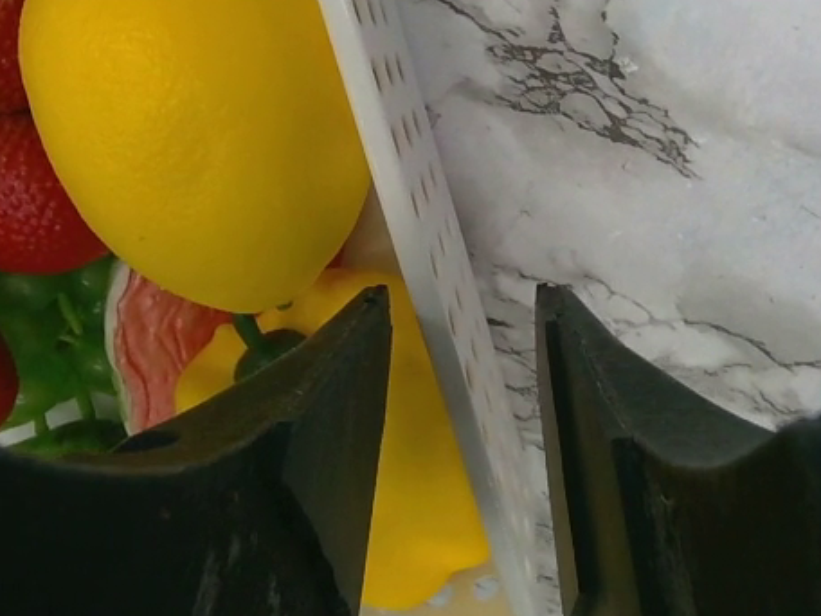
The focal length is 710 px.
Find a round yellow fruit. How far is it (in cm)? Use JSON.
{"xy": [186, 87], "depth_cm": 11.8}
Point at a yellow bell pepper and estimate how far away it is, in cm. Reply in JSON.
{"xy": [425, 537], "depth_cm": 17.5}
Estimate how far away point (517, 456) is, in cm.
21.9
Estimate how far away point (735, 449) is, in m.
0.065
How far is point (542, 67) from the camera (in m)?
0.205
